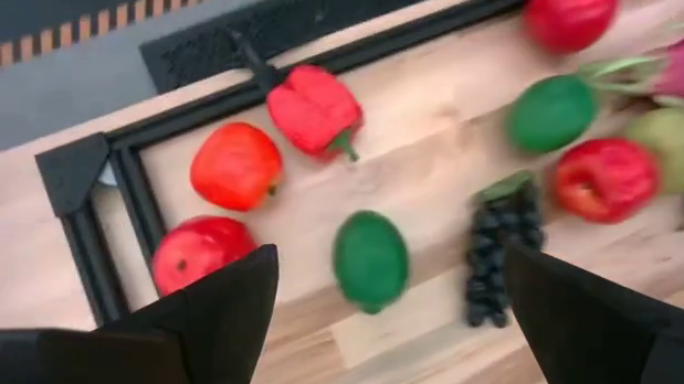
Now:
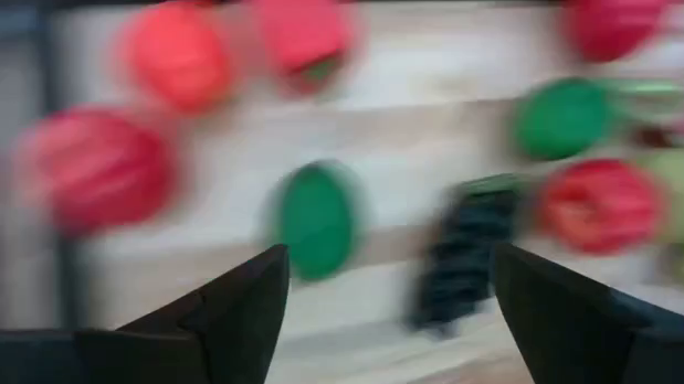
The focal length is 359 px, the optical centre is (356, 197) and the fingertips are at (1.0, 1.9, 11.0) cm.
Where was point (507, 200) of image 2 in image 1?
[521, 198]
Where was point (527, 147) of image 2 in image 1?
[527, 146]
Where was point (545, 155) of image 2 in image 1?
[544, 149]
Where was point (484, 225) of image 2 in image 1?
[507, 225]
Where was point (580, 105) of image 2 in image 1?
[562, 99]
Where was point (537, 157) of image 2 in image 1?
[538, 152]
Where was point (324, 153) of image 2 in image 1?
[361, 200]
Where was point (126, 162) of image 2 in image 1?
[219, 259]
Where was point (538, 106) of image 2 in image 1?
[525, 108]
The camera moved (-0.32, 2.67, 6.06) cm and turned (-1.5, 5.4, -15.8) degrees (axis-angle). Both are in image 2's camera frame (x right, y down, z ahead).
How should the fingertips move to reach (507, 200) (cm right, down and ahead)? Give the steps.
In image 1: (521, 198)
Lens distortion: small
Without the rotation = (521, 198) rotated by (1.5, -5.4, 15.8) degrees = (477, 228)
Disparity in x = 477 - 507 = -30 px
Pixels from centre = 477 - 356 = 121 px
Depth = (focal length * move right - pixels from centre * move ahead) / disparity = (359 * (-0.32) - 121 * 6.06) / (-30) = (-114.88 - 733.26) / (-30) = -848.14 / (-30) = 28.3 cm
Right of the camera = (x - centre x) * depth / focal length = (507 - 356) * 28.3 / 359 = 11.9 cm
Down from the camera = (y - centre y) * depth / focal length = (200 - 197) * 28.3 / 359 = 0.2 cm
Offset = (right, down, depth) - fingertips = (11.9, 0.2, 28.3) - (1.0, 1.9, 11.0) = (10.9, -1.7, 17.3) cm
Between the fingers? no
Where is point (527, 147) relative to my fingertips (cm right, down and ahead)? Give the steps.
In image 1: (527, 146)
Lens distortion: small
Without the rotation = (527, 146) rotated by (1.5, -5.4, 15.8) degrees = (496, 181)
Disparity in y = 181 - 147 = 34 px
Pixels from centre = 181 - 197 = -16 px
Depth = (focal length * move down - pixels from centre * move ahead) / disparity = (359 * 2.67 - (-16) * 6.06) / 34 = (958.53 - (-96.96)) / 34 = 1055.49 / 34 = 31.0 cm
Right of the camera = (x - centre x) * depth / focal length = (527 - 356) * 31.0 / 359 = 14.8 cm
Down from the camera = (y - centre y) * depth / focal length = (147 - 197) * 31.0 / 359 = -4.3 cm
Offset = (right, down, depth) - fingertips = (14.8, -4.3, 31.0) - (1.0, 1.9, 11.0) = (13.8, -6.2, 20.0) cm
Between the fingers? no
